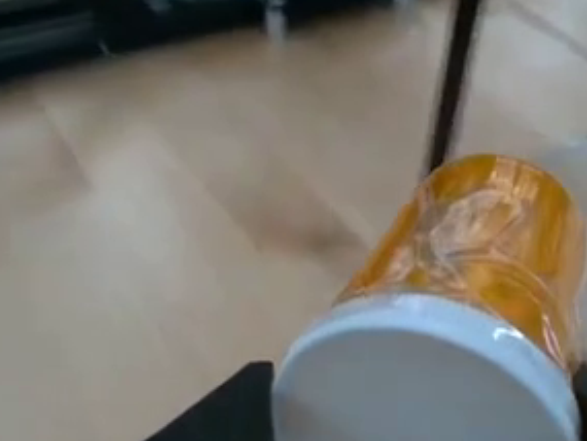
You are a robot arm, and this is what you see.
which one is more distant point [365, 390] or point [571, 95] point [571, 95]
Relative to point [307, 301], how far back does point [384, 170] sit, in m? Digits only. 0.068
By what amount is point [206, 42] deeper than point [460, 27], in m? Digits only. 0.237
